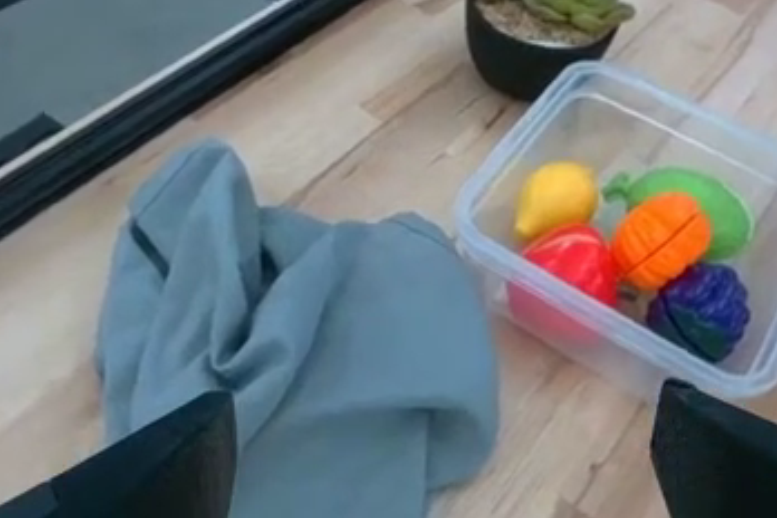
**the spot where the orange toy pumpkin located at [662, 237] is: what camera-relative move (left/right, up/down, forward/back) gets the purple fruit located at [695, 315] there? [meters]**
left: 0.014, up: 0.040 and forward: 0.008

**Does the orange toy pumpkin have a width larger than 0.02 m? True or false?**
true

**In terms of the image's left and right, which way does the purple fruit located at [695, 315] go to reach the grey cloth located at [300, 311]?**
left

